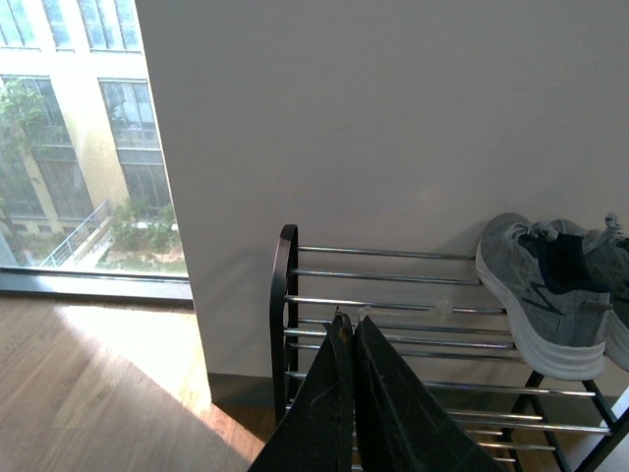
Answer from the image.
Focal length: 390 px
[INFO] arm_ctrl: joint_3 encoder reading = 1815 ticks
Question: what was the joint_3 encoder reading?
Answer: 1815 ticks

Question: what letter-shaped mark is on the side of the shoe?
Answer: A dark letter N

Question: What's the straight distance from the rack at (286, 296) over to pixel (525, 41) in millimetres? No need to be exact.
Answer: 400 millimetres

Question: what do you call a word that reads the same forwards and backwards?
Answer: A palindrome

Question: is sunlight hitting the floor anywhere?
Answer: Yes, there's a bright sunlit patch on the floor at the left.

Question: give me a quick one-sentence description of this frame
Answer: A metal shoe rack with gray sneakers on it stands against a plain wall, with a big window to the left and black gripper fingers in the foreground.

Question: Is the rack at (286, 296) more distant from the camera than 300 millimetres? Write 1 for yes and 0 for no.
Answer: 1

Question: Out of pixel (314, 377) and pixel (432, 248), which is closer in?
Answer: Pixel (314, 377)

